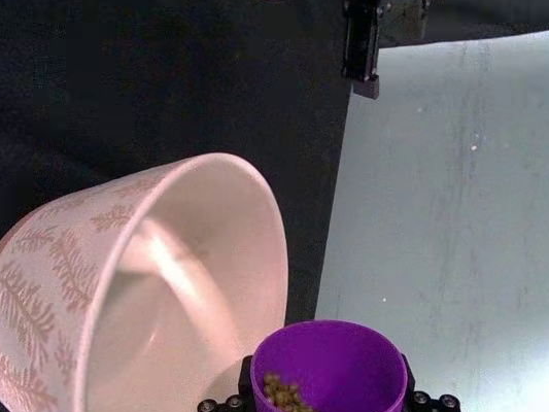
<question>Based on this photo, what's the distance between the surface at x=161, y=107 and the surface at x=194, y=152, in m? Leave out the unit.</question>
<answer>0.040</answer>
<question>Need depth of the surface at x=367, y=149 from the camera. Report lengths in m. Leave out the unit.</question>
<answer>0.874</answer>
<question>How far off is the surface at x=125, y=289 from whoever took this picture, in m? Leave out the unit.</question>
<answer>0.202</answer>
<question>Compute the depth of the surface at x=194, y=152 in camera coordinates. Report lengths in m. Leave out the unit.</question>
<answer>0.267</answer>
